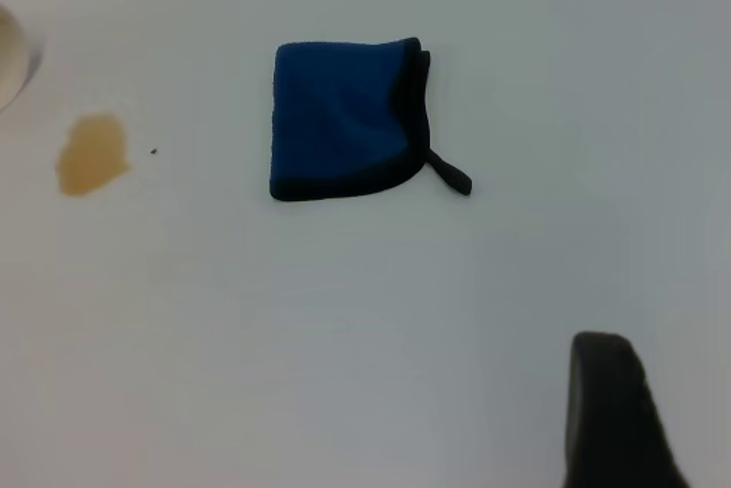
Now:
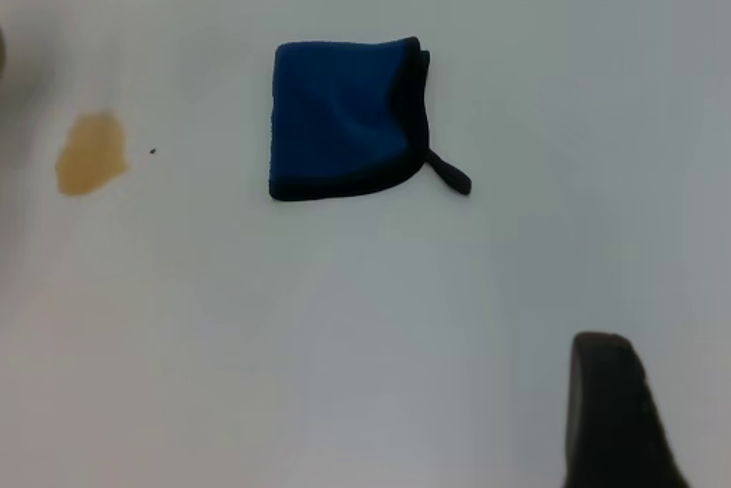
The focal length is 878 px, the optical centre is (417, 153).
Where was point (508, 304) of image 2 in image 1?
[509, 304]
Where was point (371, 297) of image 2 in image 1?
[372, 297]
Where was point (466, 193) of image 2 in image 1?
[467, 193]
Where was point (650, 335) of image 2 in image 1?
[651, 334]
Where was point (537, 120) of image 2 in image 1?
[538, 121]
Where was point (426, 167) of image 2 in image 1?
[426, 167]
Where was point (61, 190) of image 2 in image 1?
[62, 190]
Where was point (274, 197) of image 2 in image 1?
[274, 197]
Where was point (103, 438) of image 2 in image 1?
[105, 438]
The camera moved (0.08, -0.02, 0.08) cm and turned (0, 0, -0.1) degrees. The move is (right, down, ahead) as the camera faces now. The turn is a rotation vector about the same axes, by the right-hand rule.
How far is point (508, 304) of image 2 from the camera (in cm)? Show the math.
In image 1: (509, 304)
Lens distortion: small
With the camera's turn undone = (509, 304) rotated by (0, 0, 0.1) degrees = (509, 304)
Parallax in x = 509 - 508 = 1 px, too small to triangulate
Estimated depth ≈ 51.9 cm
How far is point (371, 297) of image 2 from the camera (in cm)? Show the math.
In image 1: (372, 297)
Lens distortion: small
With the camera's turn undone = (372, 297) rotated by (0, 0, 0.1) degrees = (372, 297)
Parallax in x = 372 - 371 = 1 px, too small to triangulate
Estimated depth ≈ 52.8 cm
